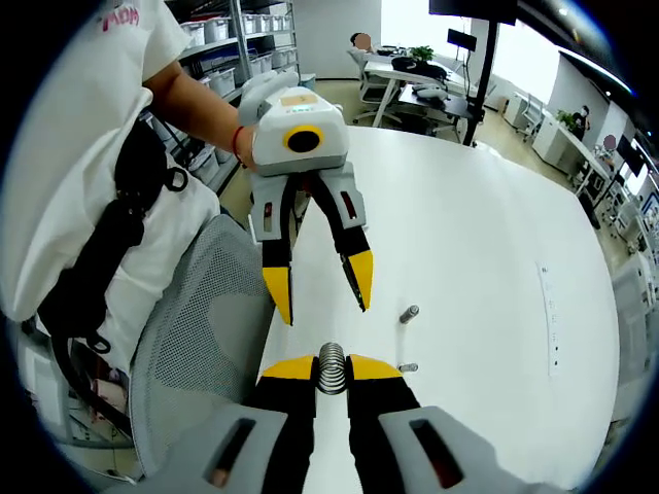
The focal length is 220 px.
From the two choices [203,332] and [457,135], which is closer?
[203,332]

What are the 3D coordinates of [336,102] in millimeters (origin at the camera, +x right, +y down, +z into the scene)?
(40, -2185, 2550)

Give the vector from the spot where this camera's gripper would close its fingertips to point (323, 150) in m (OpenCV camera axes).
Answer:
(-0.011, -0.141, 0.025)

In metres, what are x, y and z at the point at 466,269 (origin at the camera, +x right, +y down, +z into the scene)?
(0.255, 0.027, 0.359)

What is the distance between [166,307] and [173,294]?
2.0 cm

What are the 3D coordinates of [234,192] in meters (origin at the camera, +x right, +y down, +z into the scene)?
(-0.826, -0.518, 1.625)

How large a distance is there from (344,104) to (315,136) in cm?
309.4

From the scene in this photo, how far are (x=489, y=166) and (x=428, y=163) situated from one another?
251 mm

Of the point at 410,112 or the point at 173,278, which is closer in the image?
the point at 173,278

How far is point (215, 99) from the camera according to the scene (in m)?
0.207

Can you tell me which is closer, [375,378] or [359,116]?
[375,378]

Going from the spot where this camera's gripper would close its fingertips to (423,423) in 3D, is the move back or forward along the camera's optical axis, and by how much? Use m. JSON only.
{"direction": "back", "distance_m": 0.077}

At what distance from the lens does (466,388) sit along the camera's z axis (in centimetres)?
24.9

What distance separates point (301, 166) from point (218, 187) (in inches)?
66.41

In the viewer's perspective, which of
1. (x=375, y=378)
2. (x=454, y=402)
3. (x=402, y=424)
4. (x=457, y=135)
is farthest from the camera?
(x=457, y=135)

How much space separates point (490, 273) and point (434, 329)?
0.179 metres

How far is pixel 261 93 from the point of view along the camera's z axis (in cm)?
12.0

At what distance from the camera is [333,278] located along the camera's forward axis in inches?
14.37

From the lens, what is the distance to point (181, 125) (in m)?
0.214

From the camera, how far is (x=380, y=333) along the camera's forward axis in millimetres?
313

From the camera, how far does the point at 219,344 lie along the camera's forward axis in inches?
11.37

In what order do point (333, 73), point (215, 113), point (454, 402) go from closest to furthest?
point (215, 113) → point (454, 402) → point (333, 73)

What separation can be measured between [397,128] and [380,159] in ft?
6.292

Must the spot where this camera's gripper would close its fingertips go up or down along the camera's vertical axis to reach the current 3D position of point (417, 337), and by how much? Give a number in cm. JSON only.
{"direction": "down", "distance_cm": 6.7}

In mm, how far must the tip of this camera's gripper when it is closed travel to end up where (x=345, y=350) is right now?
195

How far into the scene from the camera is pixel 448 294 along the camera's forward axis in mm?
337

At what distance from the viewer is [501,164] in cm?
54.9
